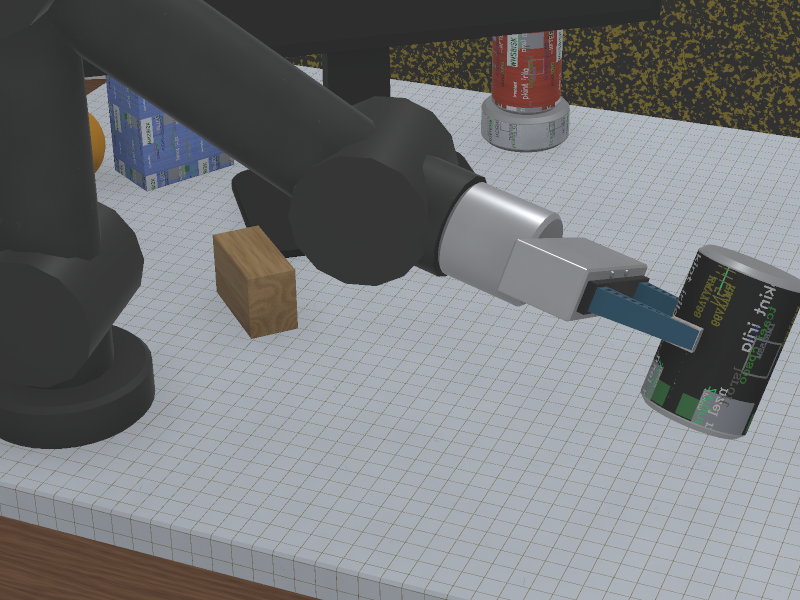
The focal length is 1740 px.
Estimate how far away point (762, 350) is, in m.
1.105
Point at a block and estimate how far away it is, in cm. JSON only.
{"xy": [255, 281], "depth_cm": 133.4}
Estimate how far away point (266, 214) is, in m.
1.526
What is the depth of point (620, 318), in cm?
110.7
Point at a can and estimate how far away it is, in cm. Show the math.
Location: (728, 345)
Endpoints: (688, 427), (756, 259)
Size in pixels = √((756 - 688)² + (427 - 259)²) = 181 px
True size ≈ 11.7 cm
Depth = focal length × true size / size in pixels = 1740 × 11.7 / 181 = 112.5 cm
